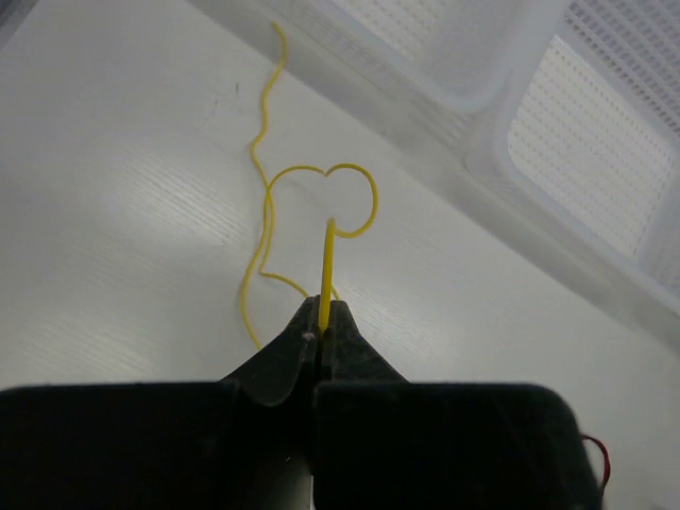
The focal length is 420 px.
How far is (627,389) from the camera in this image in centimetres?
51.1

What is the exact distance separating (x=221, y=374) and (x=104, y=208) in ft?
0.541

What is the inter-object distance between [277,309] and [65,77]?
0.808ft

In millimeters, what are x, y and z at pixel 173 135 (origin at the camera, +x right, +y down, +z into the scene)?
(-139, -103, 339)

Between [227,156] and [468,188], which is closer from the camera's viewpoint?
[227,156]

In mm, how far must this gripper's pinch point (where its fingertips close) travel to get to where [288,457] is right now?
92

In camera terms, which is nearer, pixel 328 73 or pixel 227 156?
pixel 227 156

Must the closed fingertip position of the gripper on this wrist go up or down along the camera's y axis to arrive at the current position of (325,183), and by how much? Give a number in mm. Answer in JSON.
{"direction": "up", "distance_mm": 87}

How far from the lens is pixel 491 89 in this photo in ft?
1.024

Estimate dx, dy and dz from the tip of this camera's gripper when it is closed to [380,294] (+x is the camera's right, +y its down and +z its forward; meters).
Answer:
(0.042, 0.016, 0.253)

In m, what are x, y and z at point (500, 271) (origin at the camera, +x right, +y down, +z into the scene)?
(0.170, 0.011, 0.445)

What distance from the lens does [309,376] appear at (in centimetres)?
8.2

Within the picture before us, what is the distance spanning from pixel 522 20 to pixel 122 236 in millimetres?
357

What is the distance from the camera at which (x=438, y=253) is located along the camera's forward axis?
1.379ft

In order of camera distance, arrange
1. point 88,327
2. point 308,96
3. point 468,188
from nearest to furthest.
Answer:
point 88,327
point 308,96
point 468,188

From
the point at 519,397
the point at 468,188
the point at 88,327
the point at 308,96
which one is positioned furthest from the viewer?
the point at 468,188

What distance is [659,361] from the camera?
20.73 inches

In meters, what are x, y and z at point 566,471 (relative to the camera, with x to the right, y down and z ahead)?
(0.016, 0.015, 0.030)

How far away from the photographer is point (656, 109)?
48.2 centimetres

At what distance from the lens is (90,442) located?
3.1cm

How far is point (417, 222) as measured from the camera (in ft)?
1.350

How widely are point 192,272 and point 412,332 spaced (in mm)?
215

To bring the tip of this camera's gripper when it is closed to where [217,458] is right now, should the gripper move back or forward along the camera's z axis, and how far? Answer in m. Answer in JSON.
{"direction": "back", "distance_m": 0.114}

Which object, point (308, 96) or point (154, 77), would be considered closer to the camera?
point (154, 77)

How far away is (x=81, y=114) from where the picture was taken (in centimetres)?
31.8

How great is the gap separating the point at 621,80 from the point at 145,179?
0.514 m

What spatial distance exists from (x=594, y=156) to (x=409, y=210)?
244mm
